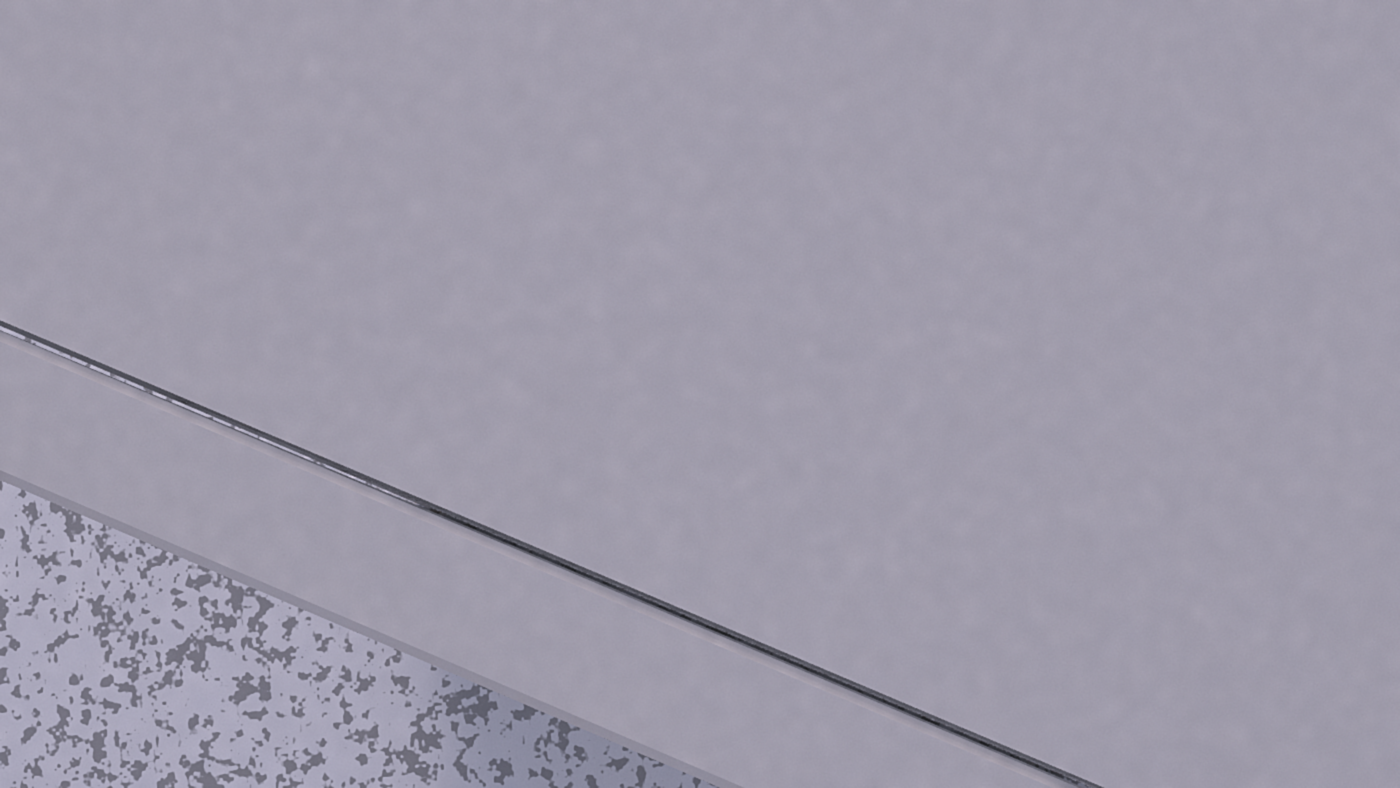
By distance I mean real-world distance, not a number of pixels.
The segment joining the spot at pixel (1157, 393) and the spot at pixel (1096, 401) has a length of 0.6 centimeters.
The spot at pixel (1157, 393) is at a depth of 25.4 centimeters.
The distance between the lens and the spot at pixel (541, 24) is 25.9 centimeters.
